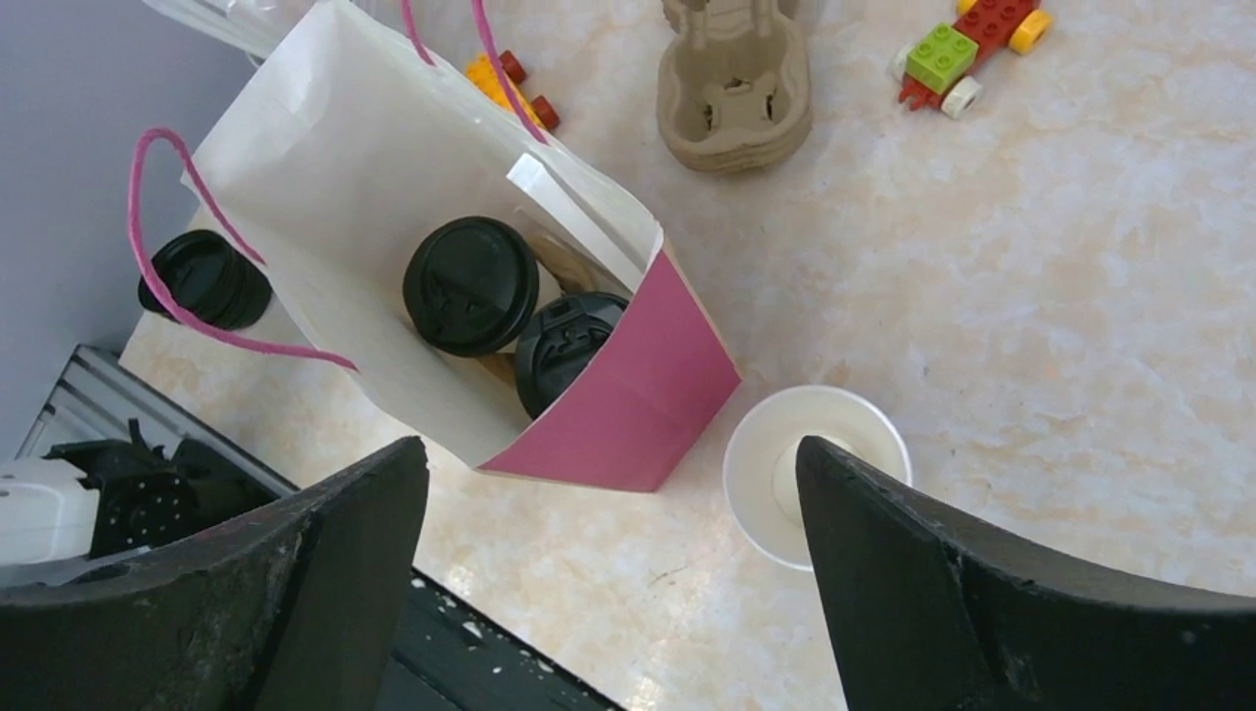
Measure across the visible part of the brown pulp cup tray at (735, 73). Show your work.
True size: about 10.6 cm
Opposite edges: (658, 85), (809, 85)
Apparent size = 809 - 658 = 151 px
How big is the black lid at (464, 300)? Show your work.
True size: about 8.6 cm
Opposite edges: (441, 348), (503, 223)
Apparent size = sqrt((503 - 441)^2 + (348 - 223)^2) = 140 px
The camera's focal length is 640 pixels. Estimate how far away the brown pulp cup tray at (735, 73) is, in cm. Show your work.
Depth = focal length * true size / apparent size = 640 * 10.6 / 151 = 44.9 cm
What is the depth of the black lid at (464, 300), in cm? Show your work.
Depth = focal length * true size / apparent size = 640 * 8.6 / 140 = 39.3 cm
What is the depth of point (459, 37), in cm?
62.3
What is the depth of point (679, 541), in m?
0.463
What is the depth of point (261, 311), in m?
0.624
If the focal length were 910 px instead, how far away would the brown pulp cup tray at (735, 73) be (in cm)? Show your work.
Depth = focal length * true size / apparent size = 910 * 10.6 / 151 = 63.9 cm
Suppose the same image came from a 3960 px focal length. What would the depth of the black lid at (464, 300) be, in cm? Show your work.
Depth = focal length * true size / apparent size = 3960 * 8.6 / 140 = 243.3 cm
